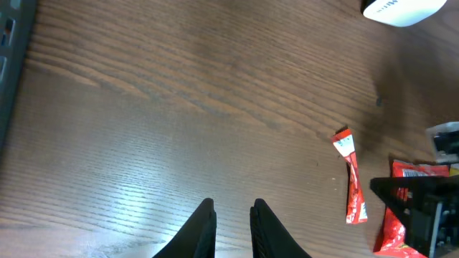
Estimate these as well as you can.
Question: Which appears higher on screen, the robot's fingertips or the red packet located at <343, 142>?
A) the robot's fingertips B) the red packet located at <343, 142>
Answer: B

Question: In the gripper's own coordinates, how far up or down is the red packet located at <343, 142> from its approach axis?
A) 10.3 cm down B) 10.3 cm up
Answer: A

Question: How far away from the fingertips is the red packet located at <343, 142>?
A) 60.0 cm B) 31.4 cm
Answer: B

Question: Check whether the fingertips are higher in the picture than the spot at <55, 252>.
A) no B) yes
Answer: B

